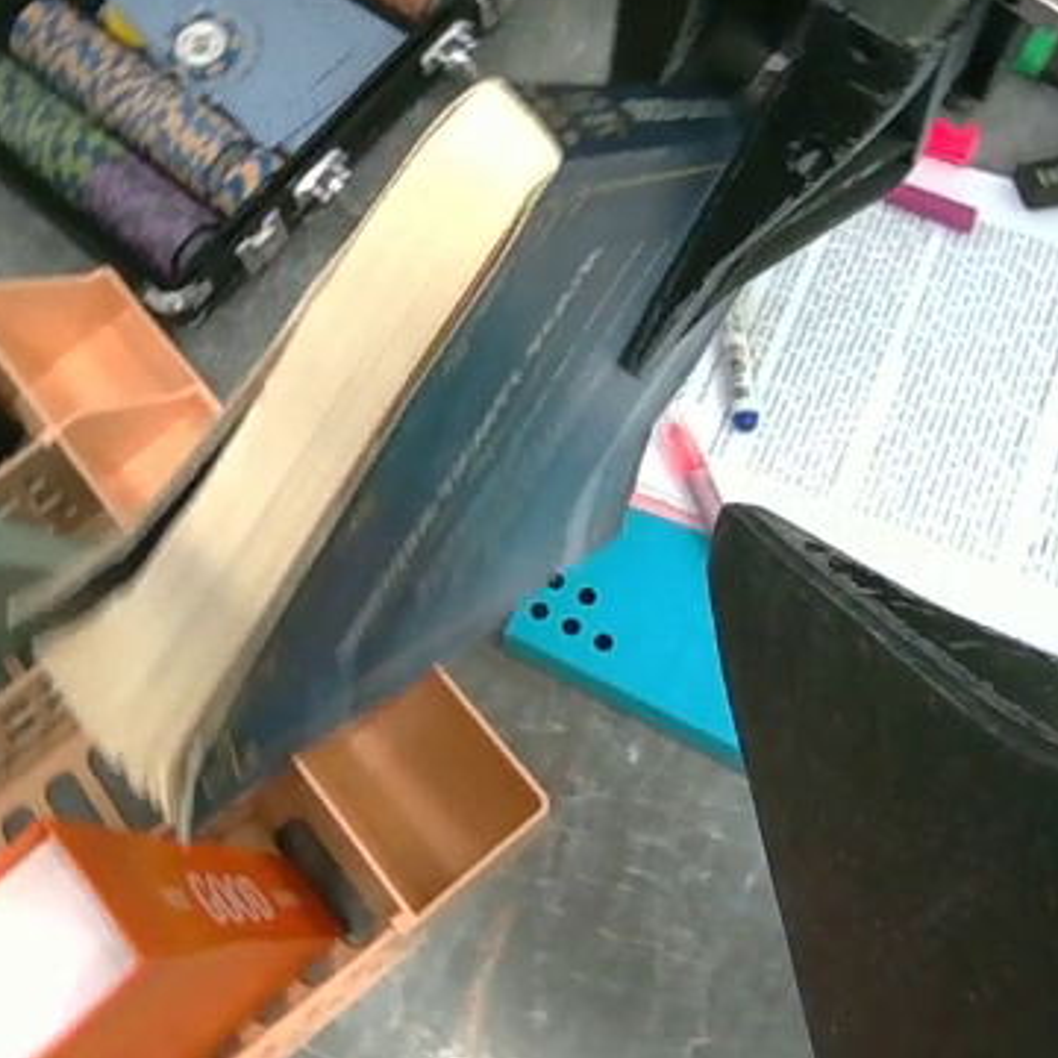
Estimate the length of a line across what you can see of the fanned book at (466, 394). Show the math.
Real size ≈ 16.5 cm
Edges: (133, 783), (724, 94)
Size in the image = √((724 − 133)² + (783 − 94)²) = 908 px
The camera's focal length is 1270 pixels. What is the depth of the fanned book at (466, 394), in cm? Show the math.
Depth = focal length × real size / size in the image = 1270 × 16.5 / 908 = 23.1 cm
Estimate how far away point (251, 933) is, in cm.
38.2
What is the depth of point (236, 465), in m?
0.202
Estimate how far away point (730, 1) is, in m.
0.242
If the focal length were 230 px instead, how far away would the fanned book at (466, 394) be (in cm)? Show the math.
Depth = focal length × real size / size in the image = 230 × 16.5 / 908 = 4.2 cm
